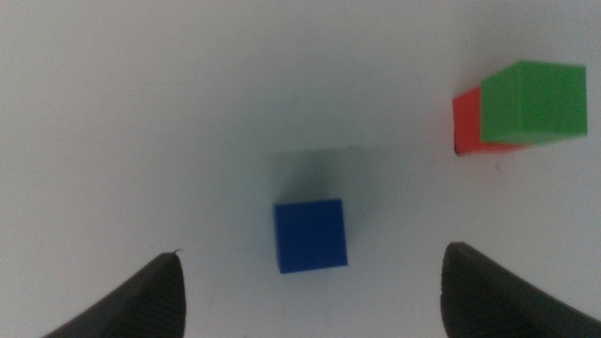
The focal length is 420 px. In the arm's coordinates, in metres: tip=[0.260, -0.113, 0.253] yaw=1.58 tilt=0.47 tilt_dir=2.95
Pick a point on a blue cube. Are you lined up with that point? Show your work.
Blue cube: at (312, 234)
Spot straight below the gripper: (285, 231)
Gap right in the image ≈ 0.019 m
Gap up in the image ≈ -0.003 m
Image right, in the arm's axes = (cos(yaw), sin(yaw)) = (cos(1.58), sin(1.58)) = (-0.009, 1.000)
Image up, in the arm's axes = (-sin(yaw), cos(yaw)) = (-1.000, -0.009)
Move = gap right · image right + gap up · image up = 0.019 · (-0.009, 1.000) + (-0.003) · (-1.000, -0.009) = (0.003, 0.019) m
Target = tip + move = (0.260, -0.113) + (0.003, 0.019) = (0.263, -0.094) m
Length of the move = √(0.003² + 0.019²) = 0.019 m
Lined up (within 0.02 m)? 0.019 < 0.02, so yes
